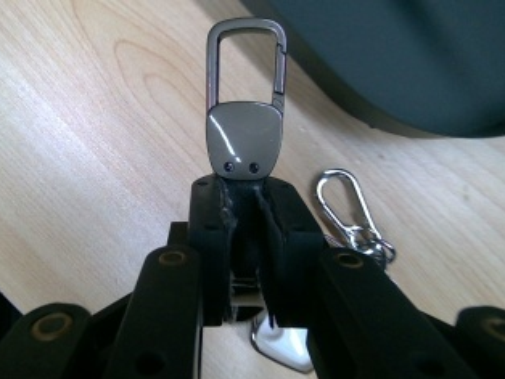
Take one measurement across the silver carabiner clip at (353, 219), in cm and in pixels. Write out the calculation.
Actual size ≈ 1.8 cm
Edge pixels: (338, 228), (369, 211)
Size in the image = √((369 − 338)² + (228 − 211)²) = 35 px
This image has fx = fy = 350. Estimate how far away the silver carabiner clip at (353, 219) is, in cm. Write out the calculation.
Distance = focal length × actual size ÷ size in the image = 350 × 1.8 ÷ 35 = 18.0 cm
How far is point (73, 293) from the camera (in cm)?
18.7
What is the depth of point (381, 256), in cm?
17.0
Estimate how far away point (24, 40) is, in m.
0.173
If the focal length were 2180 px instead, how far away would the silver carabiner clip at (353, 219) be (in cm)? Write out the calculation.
Distance = focal length × actual size ÷ size in the image = 2180 × 1.8 ÷ 35 = 112.1 cm
